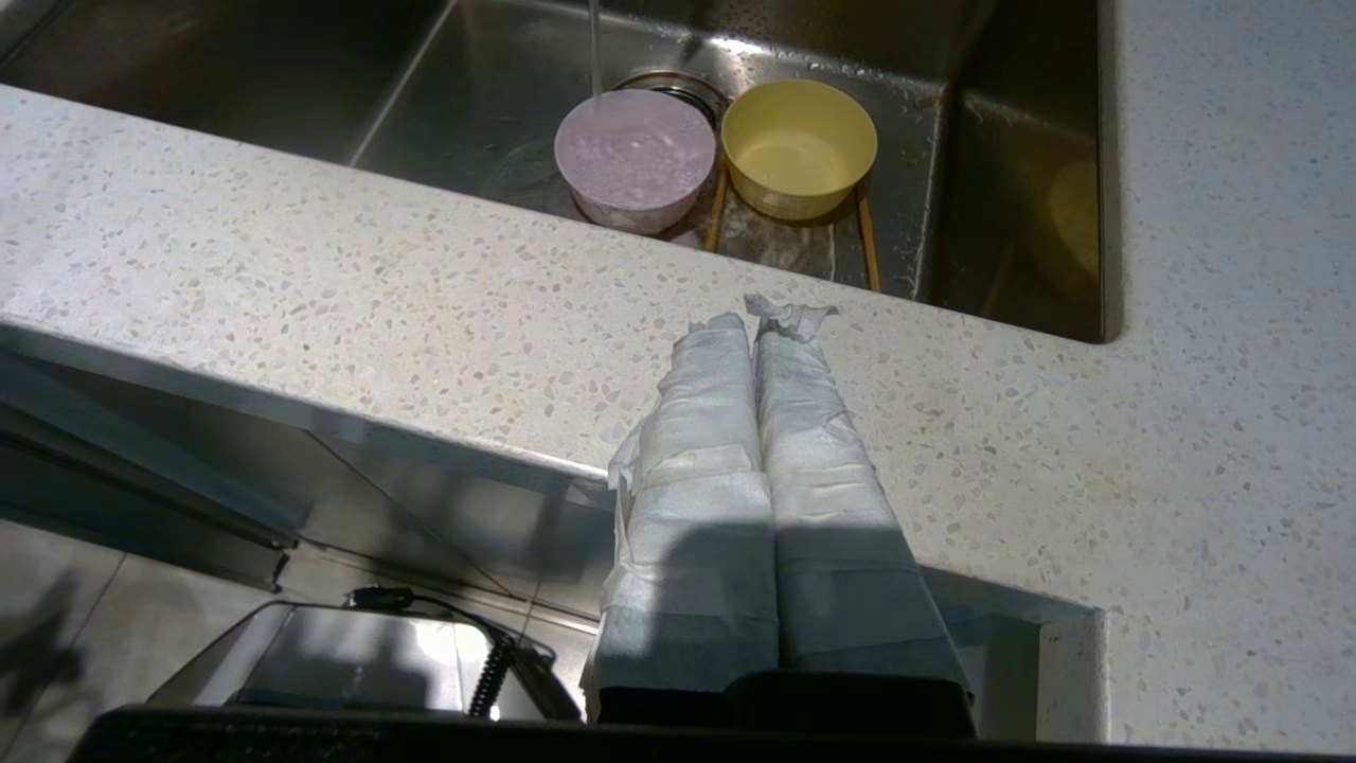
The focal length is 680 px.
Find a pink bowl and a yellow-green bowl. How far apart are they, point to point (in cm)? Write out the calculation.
Pink bowl: pixel (634, 154), depth ≈ 51.9 cm
Yellow-green bowl: pixel (798, 142), depth ≈ 56.5 cm
Difference in the image plane ≈ 13.6 cm
Depth difference = 56.5 - 51.9 = 4.6 cm
Straight-line distance = √(difference in the image plane² + depth difference²) = √(13.6² + 4.6²) = 14.4 cm
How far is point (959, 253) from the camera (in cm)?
47.8
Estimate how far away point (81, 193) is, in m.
0.273
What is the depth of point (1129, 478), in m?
0.223
